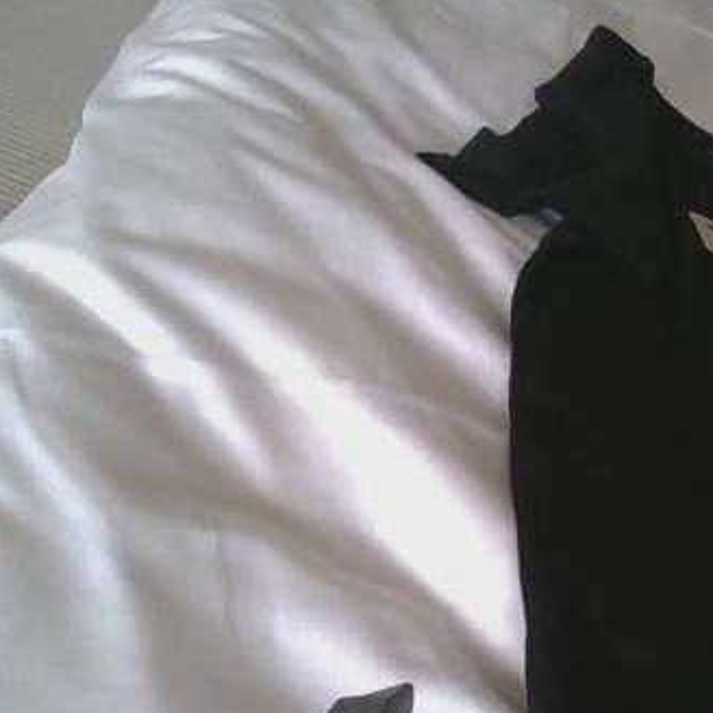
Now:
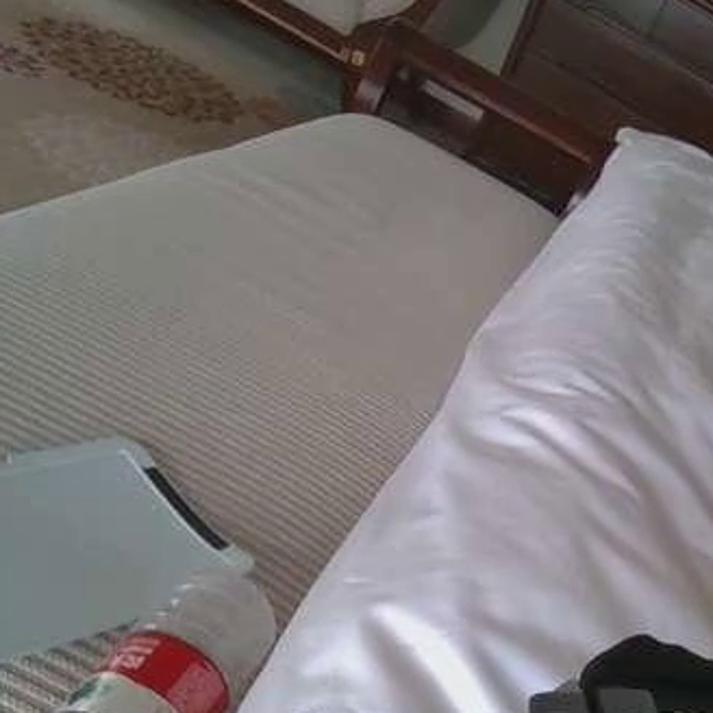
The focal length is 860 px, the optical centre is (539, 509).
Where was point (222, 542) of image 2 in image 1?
out of view
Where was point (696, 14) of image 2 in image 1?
out of view
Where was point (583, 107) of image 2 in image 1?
out of view
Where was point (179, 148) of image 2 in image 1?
out of view
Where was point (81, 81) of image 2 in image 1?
out of view
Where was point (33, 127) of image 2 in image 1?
out of view
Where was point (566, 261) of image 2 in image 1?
out of view
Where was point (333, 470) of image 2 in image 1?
out of view
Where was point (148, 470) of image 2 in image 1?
out of view
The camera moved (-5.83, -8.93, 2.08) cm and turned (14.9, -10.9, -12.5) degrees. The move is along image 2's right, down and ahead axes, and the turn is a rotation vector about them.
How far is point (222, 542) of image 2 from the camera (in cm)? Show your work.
Match in image 1: out of view, so can't triangulate
Depth by eye ≈ 55.9 cm
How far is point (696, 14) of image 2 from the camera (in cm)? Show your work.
Match in image 1: out of view, so can't triangulate
Depth by eye ≈ 271.3 cm
